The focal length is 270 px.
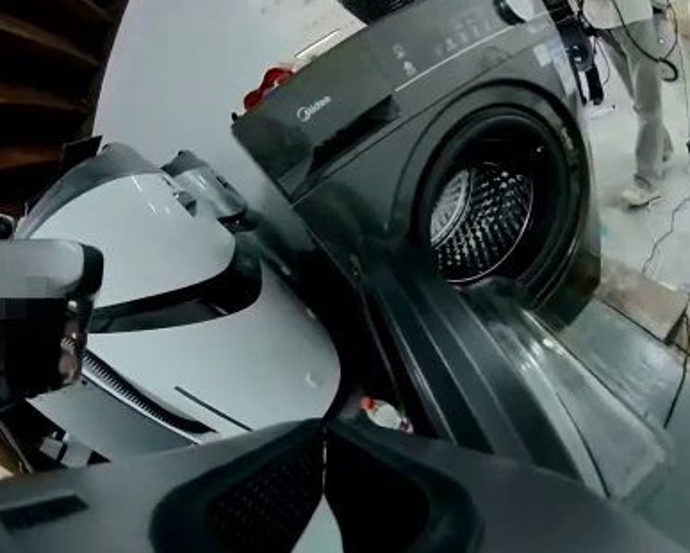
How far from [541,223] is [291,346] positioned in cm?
64.9

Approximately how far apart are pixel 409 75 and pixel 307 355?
61.2cm

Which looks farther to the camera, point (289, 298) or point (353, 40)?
point (289, 298)

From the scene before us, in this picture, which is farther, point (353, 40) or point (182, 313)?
point (182, 313)

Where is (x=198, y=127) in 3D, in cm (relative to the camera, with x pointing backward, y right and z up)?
(-137.2, -87.2, 90.5)

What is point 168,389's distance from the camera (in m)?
0.466

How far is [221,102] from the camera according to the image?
1.362 meters

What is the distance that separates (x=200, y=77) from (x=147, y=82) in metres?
0.325

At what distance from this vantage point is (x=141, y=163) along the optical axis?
0.523 m

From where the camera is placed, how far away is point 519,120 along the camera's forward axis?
0.378 metres

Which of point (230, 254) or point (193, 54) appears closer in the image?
point (230, 254)

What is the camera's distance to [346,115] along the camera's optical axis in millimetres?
317

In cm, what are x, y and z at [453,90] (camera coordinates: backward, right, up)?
(-32.5, 15.6, 26.3)

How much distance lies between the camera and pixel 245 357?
0.538 meters

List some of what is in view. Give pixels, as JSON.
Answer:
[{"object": "standing person", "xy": [616, 16]}, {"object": "glass door", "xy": [571, 373]}]

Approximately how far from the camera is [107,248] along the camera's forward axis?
39.0 cm

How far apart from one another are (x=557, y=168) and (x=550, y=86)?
0.160m

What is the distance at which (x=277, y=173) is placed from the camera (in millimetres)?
339
